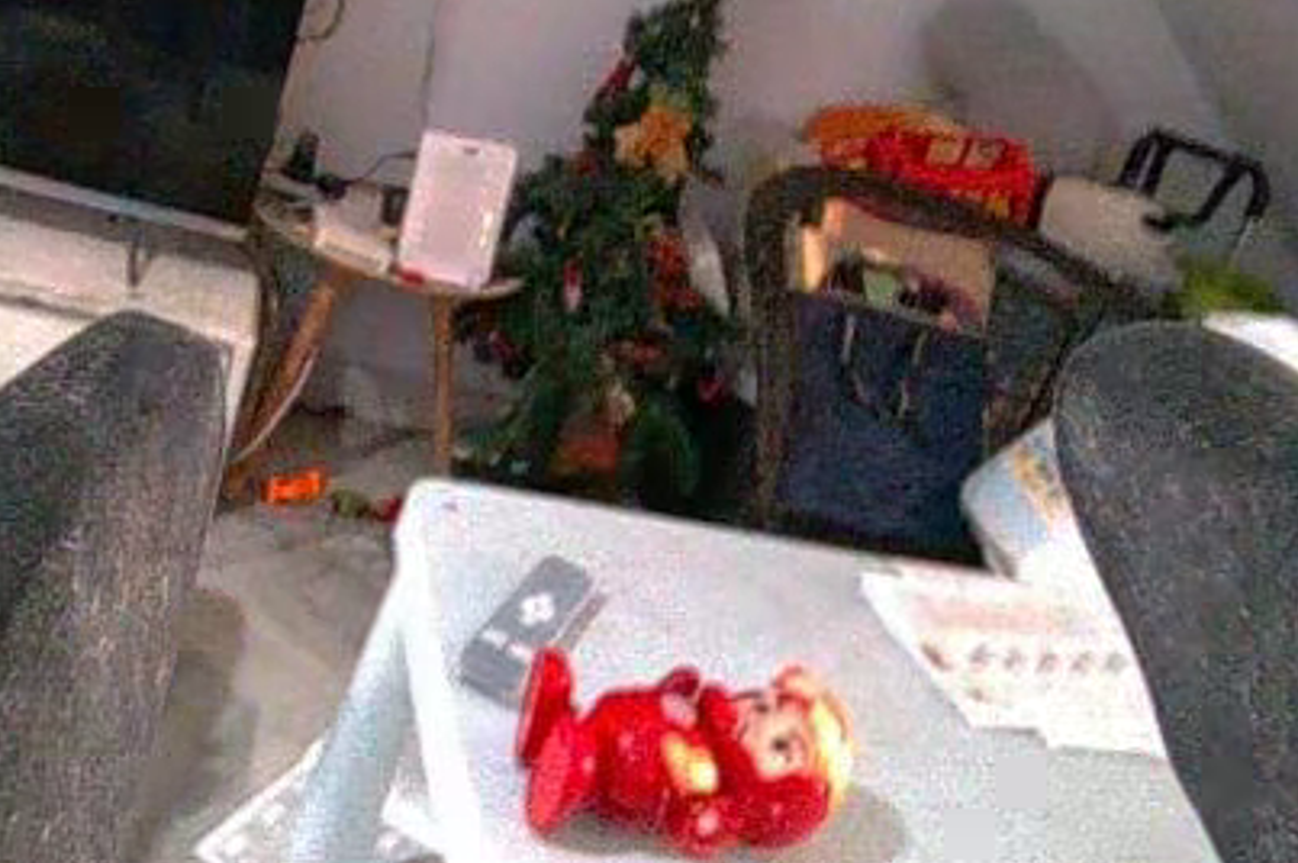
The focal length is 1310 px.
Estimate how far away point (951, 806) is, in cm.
78.9
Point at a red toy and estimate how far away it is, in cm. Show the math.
Pixel: (694, 761)
Endpoints: (520, 743), (848, 769)
Size in the image = sqrt((848 - 520)^2 + (769 - 743)^2) = 329 px
Actual size: about 17.0 cm
Depth = focal length * actual size / size in the image = 1310 * 17.0 / 329 = 67.7 cm
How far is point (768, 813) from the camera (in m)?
0.66
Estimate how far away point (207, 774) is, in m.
1.24
